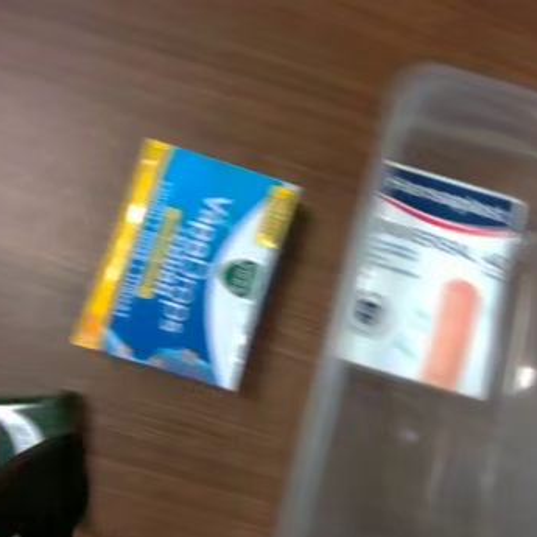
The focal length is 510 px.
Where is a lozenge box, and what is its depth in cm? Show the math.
Location: (170, 312)
Edges: (154, 364), (220, 160)
Size in the image = sqrt((220 - 154)^2 + (364 - 160)^2) = 214 px
Real size ≈ 10.9 cm
Depth = focal length * real size / size in the image = 510 * 10.9 / 214 = 26.0 cm
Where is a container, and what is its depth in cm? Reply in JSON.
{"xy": [430, 475], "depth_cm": 28.5}
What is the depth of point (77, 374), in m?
0.265
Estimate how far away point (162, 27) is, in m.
0.302
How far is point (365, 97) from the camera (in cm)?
31.4
